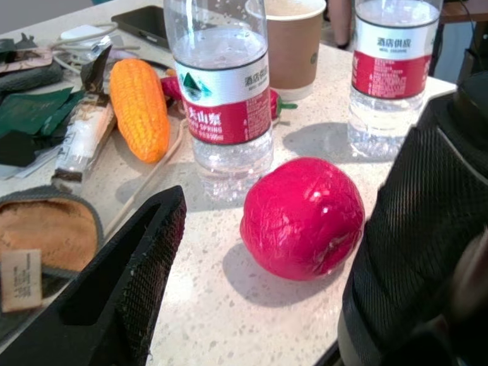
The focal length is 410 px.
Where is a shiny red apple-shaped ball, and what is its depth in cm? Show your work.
Position in the image: (305, 214)
Edge pixels: (258, 263), (345, 175)
Span in pixels = sqrt((345 - 258)^2 + (263 - 175)^2) = 124 px
True span: about 7.7 cm
Distance = focal length * true span / span in pixels = 410 * 7.7 / 124 = 25.5 cm
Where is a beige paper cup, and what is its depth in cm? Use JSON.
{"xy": [299, 69], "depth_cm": 42.5}
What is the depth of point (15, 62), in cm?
46.7
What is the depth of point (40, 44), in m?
0.549
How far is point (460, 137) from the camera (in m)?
0.092
